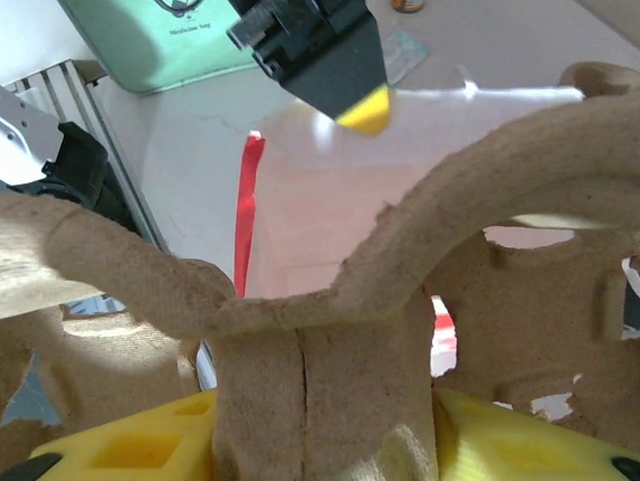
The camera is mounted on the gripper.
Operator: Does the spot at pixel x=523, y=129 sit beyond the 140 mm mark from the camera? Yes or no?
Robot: no
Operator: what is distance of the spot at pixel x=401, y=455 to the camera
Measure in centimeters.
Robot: That's 6.3 cm.
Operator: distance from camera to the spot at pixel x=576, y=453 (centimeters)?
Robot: Roughly 6.3 cm.
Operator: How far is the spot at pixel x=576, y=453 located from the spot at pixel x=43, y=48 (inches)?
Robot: Close to 32.3 in.
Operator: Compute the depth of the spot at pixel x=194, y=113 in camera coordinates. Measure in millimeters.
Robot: Approximately 632 mm.
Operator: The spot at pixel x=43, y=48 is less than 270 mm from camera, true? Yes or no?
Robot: no
